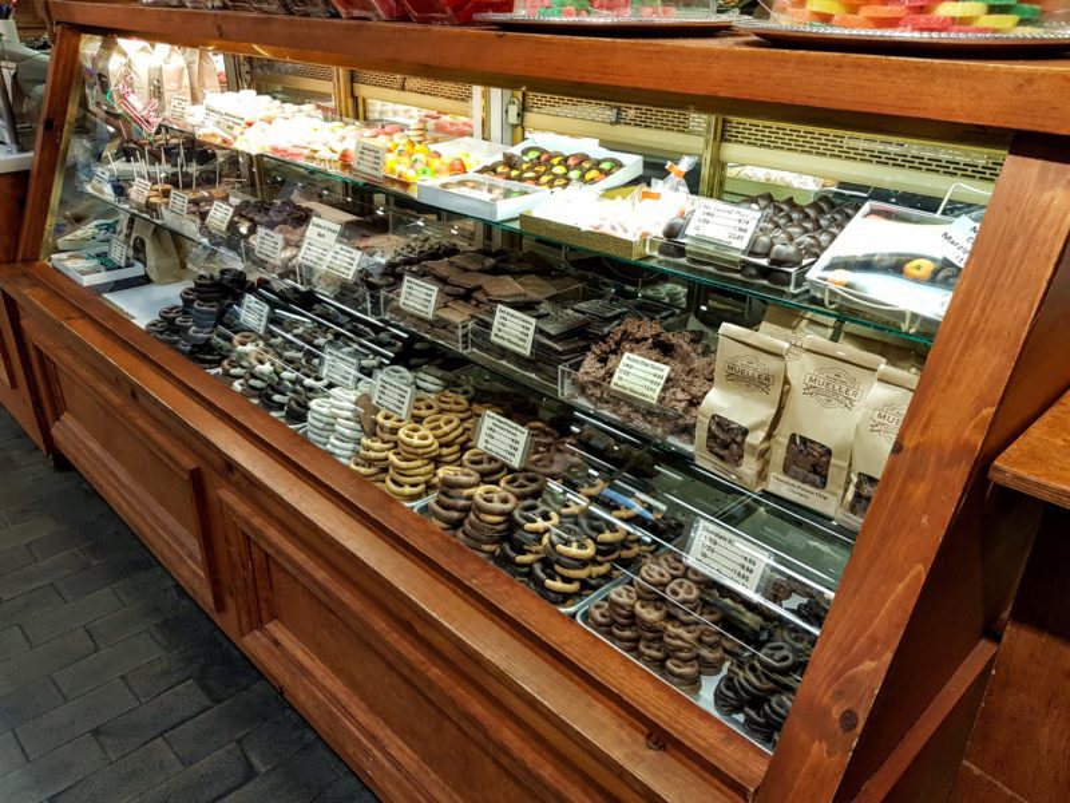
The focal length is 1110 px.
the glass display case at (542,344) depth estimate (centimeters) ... 224.0
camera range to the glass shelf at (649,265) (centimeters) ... 206.2
